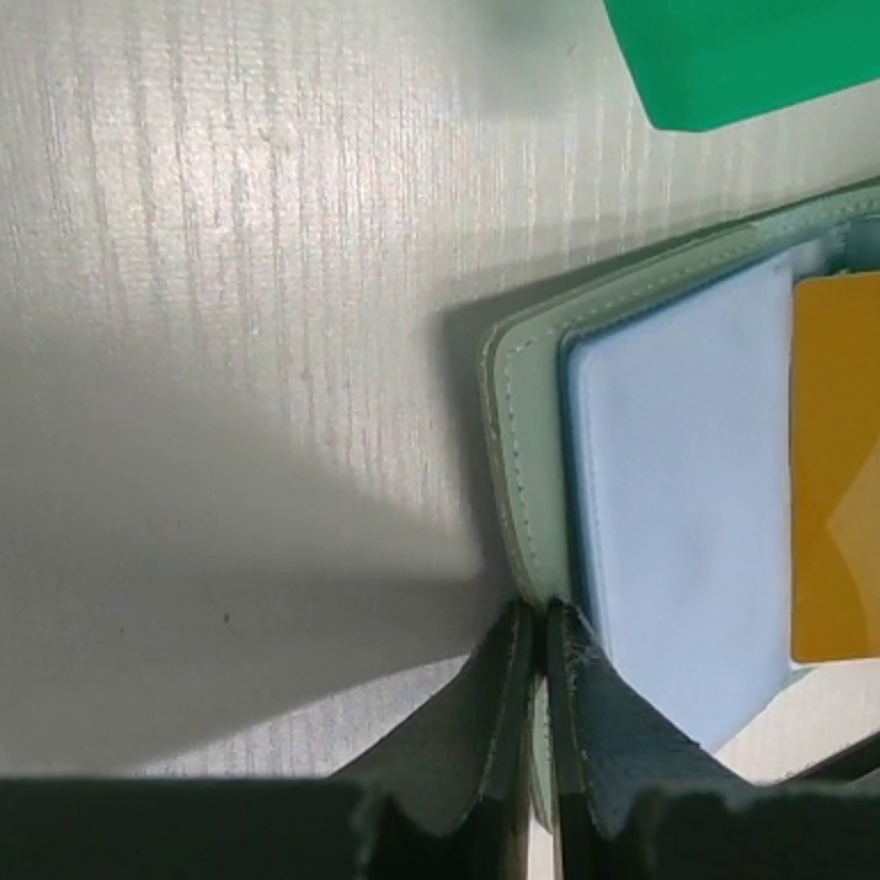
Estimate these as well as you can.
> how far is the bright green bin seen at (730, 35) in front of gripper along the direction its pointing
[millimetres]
16 millimeters
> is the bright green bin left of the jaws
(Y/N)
N
